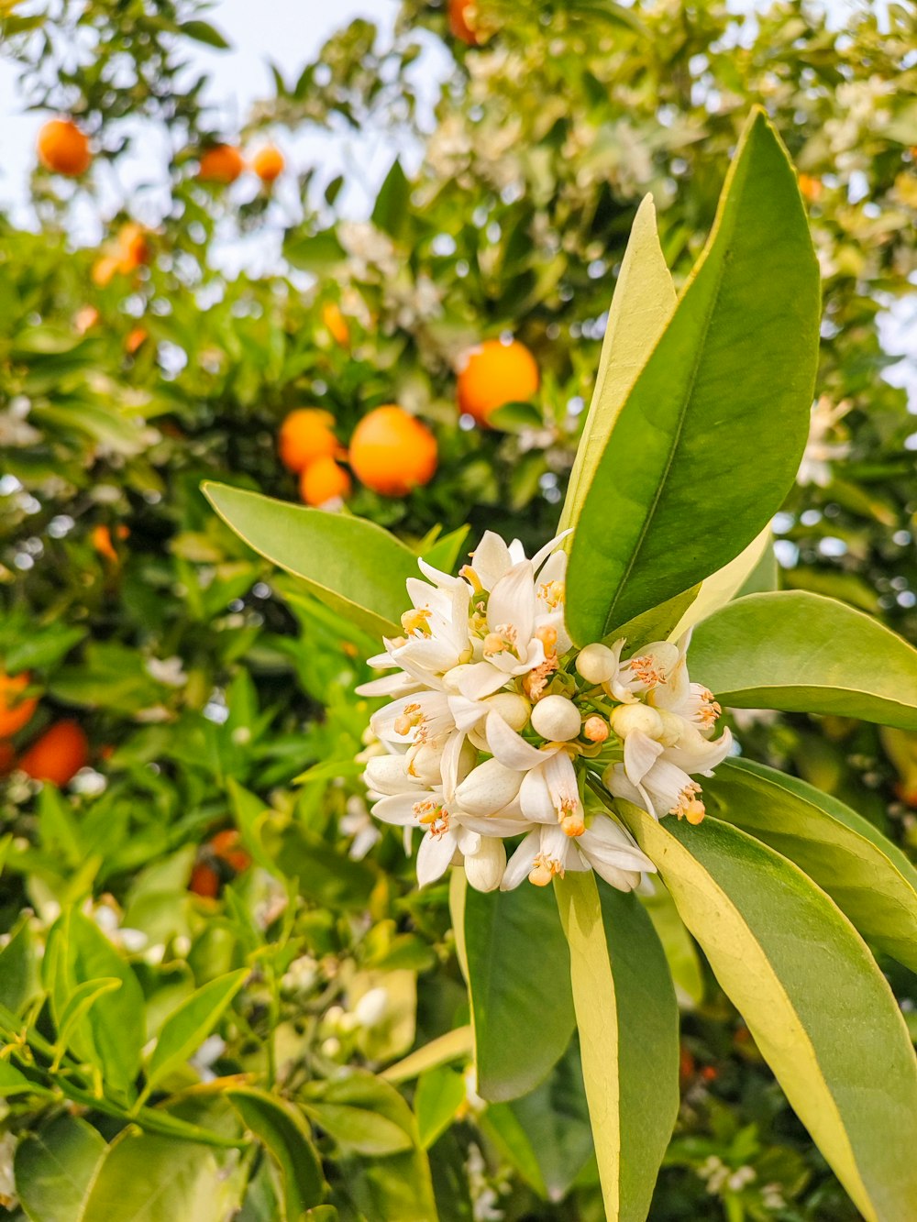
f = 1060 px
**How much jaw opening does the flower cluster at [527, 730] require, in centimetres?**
7.2

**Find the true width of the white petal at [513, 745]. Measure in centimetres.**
0.6

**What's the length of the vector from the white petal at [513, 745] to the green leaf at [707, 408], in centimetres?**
7.2

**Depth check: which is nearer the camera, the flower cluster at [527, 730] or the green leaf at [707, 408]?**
green leaf

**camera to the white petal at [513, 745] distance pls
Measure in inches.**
8.0

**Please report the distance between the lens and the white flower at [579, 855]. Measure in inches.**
8.5

